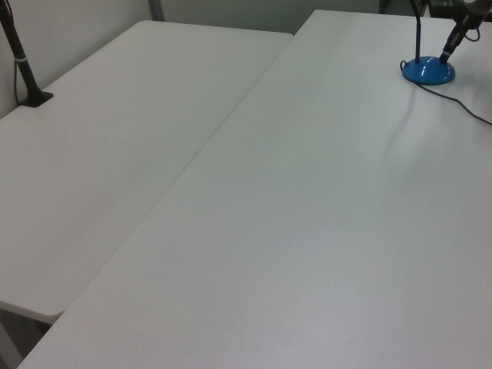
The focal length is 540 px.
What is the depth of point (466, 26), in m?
1.34
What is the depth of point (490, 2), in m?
1.14
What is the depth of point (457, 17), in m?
1.34
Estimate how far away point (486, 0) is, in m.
1.14
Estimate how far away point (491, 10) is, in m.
1.17
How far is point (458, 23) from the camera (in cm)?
134.5
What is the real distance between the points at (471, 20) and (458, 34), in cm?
4.9
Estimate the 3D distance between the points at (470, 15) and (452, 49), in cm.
9.3
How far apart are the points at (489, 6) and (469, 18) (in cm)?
17.3
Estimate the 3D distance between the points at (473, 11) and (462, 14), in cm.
15.5
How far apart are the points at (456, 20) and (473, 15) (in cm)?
4.7
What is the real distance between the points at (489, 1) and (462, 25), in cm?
20.3
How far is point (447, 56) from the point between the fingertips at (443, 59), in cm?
2.8
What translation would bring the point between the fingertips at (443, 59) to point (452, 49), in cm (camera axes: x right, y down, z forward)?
-0.5, -1.0, -9.4
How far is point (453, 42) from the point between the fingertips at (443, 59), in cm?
10.8
